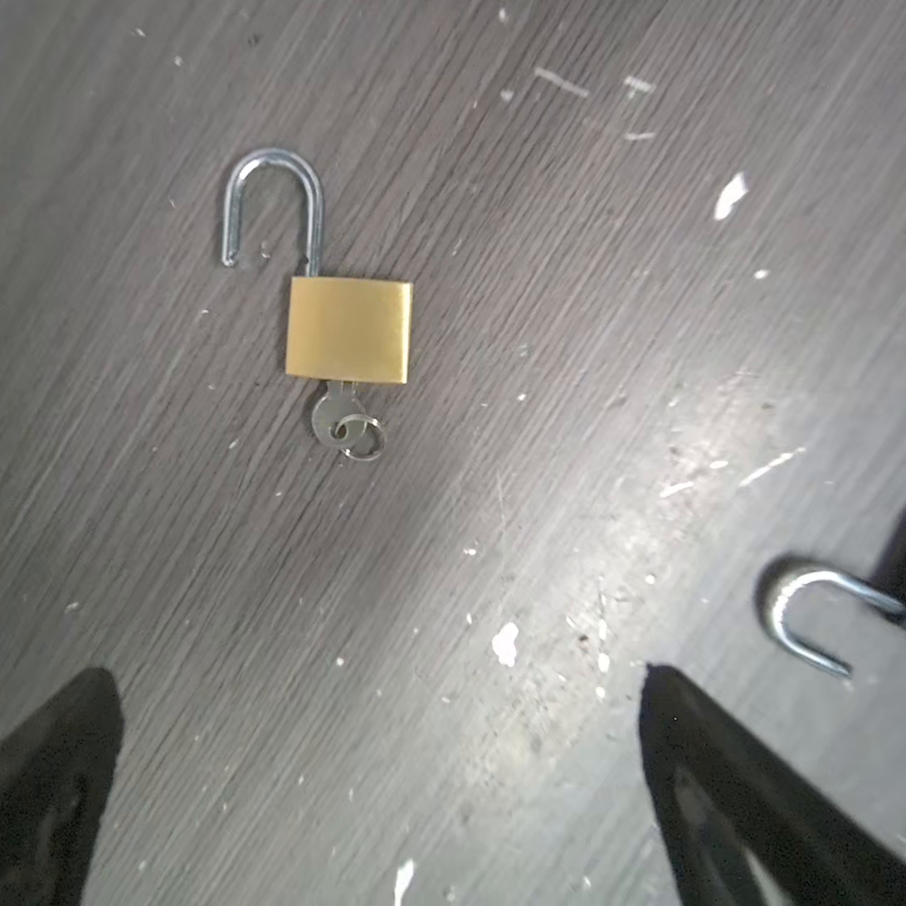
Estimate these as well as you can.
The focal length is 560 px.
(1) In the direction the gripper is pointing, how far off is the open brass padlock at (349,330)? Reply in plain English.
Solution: The gripper's remaining advance to be level with the open brass padlock at (349,330) is 85mm.
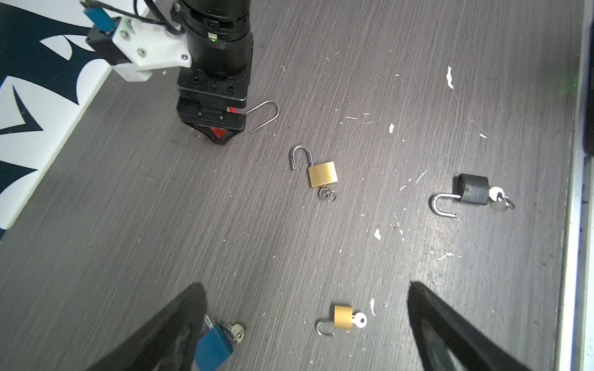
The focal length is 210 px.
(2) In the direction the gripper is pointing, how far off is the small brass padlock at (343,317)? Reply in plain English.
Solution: The gripper's remaining advance to be level with the small brass padlock at (343,317) is 79mm.
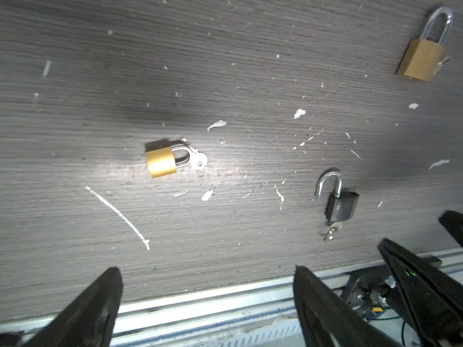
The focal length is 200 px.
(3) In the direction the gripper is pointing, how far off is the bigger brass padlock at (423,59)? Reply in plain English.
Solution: The gripper's remaining advance to be level with the bigger brass padlock at (423,59) is 130mm.
